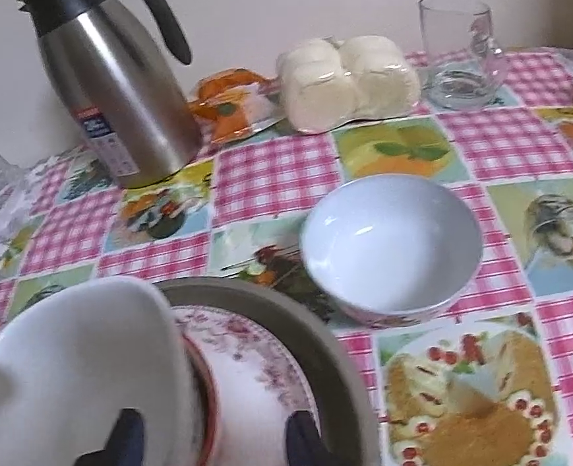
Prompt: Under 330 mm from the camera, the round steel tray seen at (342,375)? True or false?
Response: true

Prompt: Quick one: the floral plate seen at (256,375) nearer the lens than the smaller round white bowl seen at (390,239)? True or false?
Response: true

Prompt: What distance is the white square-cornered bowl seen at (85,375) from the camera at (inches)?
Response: 6

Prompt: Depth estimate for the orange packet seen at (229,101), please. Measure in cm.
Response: 44

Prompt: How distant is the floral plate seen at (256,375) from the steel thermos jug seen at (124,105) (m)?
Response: 0.31

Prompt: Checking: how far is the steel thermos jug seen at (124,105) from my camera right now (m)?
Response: 0.38

